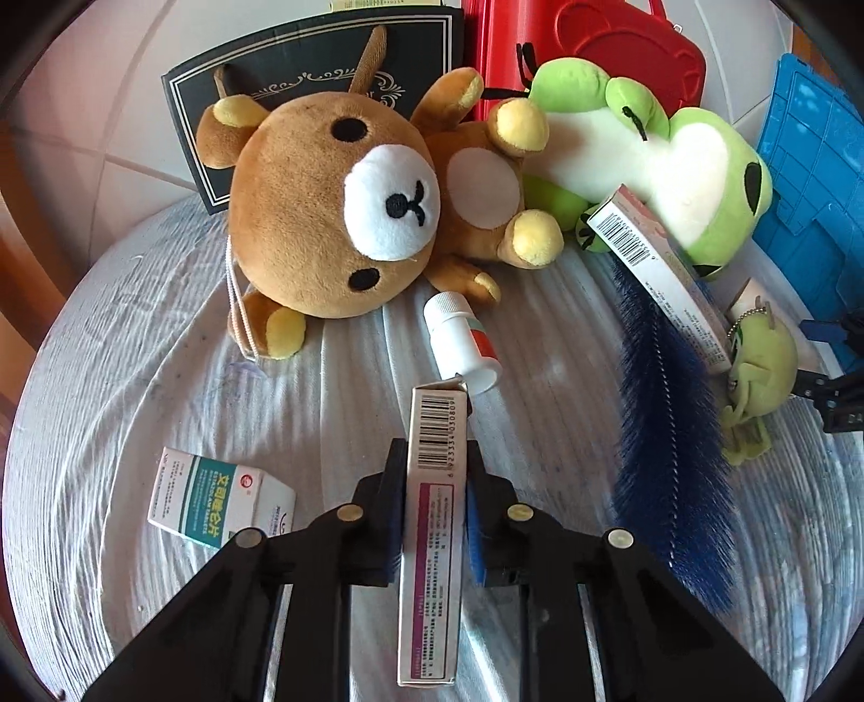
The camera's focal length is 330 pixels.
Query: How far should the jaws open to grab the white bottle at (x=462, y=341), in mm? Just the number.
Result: 26
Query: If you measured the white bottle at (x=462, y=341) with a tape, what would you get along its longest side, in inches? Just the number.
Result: 2.2
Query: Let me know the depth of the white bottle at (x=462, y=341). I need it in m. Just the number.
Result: 0.149
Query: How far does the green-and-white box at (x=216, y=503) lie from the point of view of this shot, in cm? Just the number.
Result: 9.9
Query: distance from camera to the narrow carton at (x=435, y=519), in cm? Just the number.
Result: 9.0
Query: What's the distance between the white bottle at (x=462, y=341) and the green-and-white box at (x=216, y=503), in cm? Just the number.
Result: 12.5
